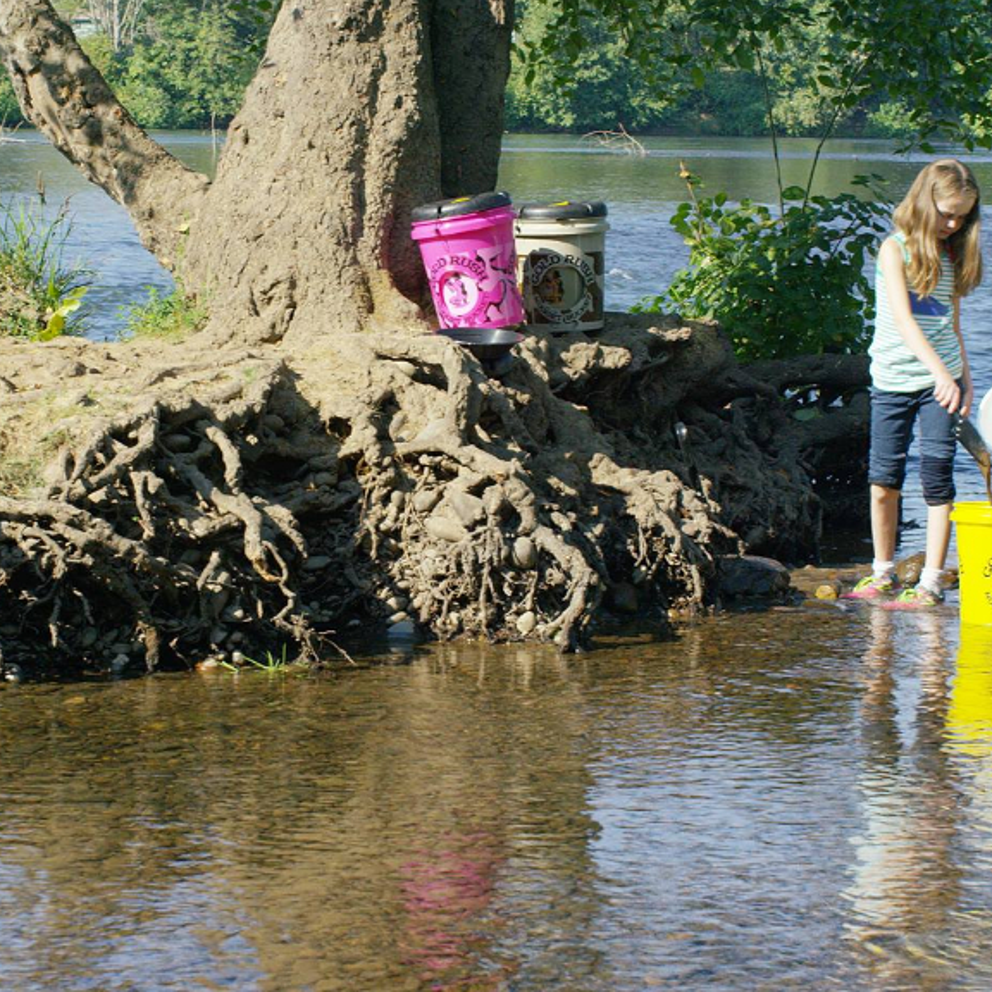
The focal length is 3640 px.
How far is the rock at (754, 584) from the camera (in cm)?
1614.1
